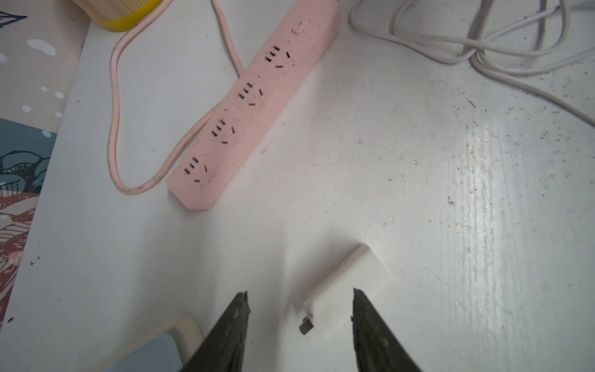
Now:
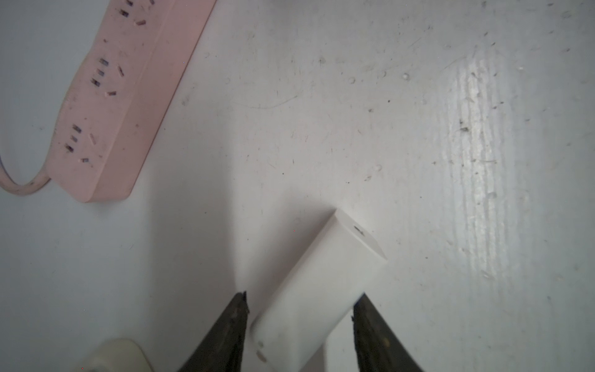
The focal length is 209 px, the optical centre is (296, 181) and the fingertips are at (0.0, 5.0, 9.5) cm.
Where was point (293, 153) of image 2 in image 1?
[334, 198]
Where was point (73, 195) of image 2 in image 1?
[184, 203]
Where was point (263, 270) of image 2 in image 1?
[303, 277]
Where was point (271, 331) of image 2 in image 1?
[319, 308]
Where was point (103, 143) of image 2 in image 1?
[213, 172]
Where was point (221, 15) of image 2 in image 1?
[296, 101]
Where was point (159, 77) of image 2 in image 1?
[253, 136]
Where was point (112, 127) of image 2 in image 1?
[220, 164]
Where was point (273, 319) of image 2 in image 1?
[320, 302]
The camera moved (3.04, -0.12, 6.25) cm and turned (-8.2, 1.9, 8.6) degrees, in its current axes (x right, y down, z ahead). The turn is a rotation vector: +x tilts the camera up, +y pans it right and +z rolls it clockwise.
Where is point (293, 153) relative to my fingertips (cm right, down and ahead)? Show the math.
Match in image 1: (334, 198)
Lens distortion: small
With the camera's turn undone = (334, 198) rotated by (8.2, -1.9, -8.6) degrees = (327, 163)
Shift in x = 327 - 293 = 34 px
Pixels from centre = 327 - 296 = 31 px
Depth = (focal length * move right - pixels from centre * move ahead) / shift = (209 * 3.04 - 31 * 6.25) / 34 = (635.36 - 193.75) / 34 = 441.61 / 34 = 13.0 cm
Right of the camera = (x - centre x) * depth / focal length = (293 - 296) * 13.0 / 209 = -0.2 cm
Down from the camera = (y - centre y) * depth / focal length = (153 - 181) * 13.0 / 209 = -1.7 cm
From the fingertips = (right, down, depth) - fingertips = (-0.2, -1.7, 13.0) - (0.0, 5.0, 9.5) = (-0.2, -6.7, 3.5) cm
Would the fingertips close on that exact spot? no
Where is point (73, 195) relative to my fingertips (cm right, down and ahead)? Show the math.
Match in image 1: (184, 203)
Lens distortion: small
With the camera's turn undone = (184, 203) rotated by (8.2, -1.9, -8.6) degrees = (179, 190)
Shift in x = 179 - 73 = 106 px
Pixels from centre = 179 - 296 = -117 px
Depth = (focal length * move right - pixels from centre * move ahead) / shift = (209 * 3.04 - (-117) * 6.25) / 106 = (635.36 - (-731.25)) / 106 = 1366.61 / 106 = 12.9 cm
Right of the camera = (x - centre x) * depth / focal length = (73 - 296) * 12.9 / 209 = -13.8 cm
Down from the camera = (y - centre y) * depth / focal length = (195 - 181) * 12.9 / 209 = 0.9 cm
From the fingertips = (right, down, depth) - fingertips = (-13.8, 0.9, 12.9) - (0.0, 5.0, 9.5) = (-13.8, -4.1, 3.4) cm
Would the fingertips close on that exact spot? no
